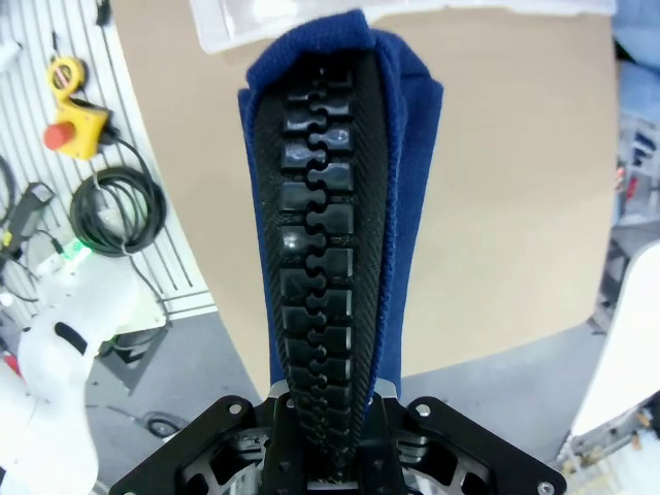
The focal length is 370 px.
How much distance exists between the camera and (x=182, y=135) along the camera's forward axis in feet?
1.235

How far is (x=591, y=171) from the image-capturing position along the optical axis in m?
0.421

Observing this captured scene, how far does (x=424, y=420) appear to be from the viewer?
0.316 ft

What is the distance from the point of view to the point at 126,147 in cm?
50.1

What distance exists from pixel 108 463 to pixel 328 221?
3.227m

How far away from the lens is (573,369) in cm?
207.5

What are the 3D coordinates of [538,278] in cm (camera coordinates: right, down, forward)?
(31.3, 3.7, 50.2)

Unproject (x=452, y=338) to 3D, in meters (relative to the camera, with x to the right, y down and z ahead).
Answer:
(0.187, 0.129, 0.545)

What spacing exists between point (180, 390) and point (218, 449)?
2.016 meters

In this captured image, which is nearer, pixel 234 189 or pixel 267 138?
pixel 267 138

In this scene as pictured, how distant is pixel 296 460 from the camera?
80mm

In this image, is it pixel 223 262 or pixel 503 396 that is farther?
pixel 503 396

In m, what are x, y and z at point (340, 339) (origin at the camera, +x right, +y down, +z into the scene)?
(0.002, 0.017, 0.073)

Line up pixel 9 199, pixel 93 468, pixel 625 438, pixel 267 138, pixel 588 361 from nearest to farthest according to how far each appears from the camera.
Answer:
pixel 267 138 → pixel 93 468 → pixel 9 199 → pixel 588 361 → pixel 625 438

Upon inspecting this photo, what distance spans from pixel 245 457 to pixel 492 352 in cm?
56.5

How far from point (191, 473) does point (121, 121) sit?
55.4 cm

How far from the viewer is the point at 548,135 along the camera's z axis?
39.6 cm

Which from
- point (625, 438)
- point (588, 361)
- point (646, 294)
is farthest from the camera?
point (625, 438)

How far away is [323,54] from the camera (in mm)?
64

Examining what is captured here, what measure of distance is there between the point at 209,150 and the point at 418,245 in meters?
0.274

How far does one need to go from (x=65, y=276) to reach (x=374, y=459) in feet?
1.891

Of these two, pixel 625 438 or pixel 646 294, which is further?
pixel 625 438

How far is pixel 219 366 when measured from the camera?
174.1 centimetres
